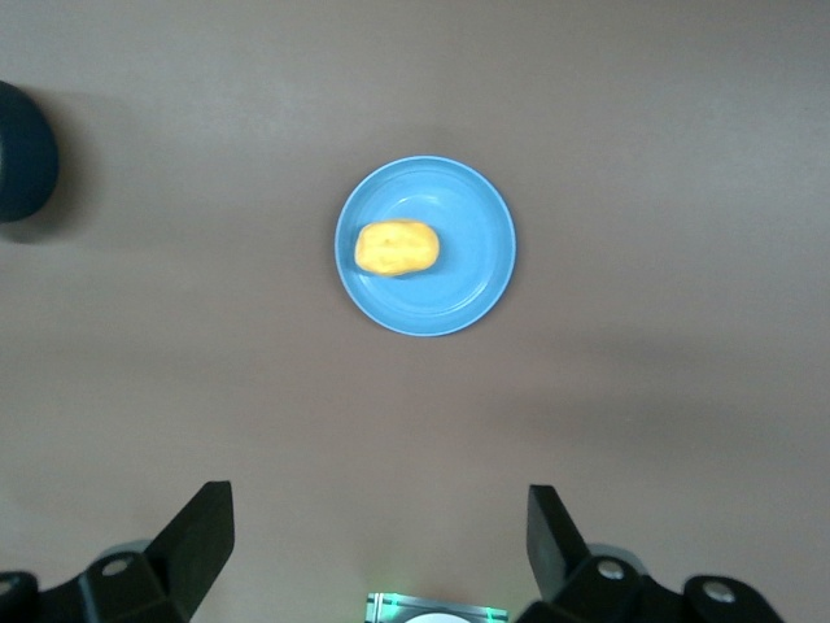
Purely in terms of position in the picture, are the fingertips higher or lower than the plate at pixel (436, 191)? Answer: Lower.
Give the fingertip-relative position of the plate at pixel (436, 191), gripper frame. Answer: Right: 35mm / up: 149mm / forward: 418mm.
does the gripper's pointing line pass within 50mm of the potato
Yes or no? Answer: No.
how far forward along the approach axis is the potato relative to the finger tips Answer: Approx. 375mm.
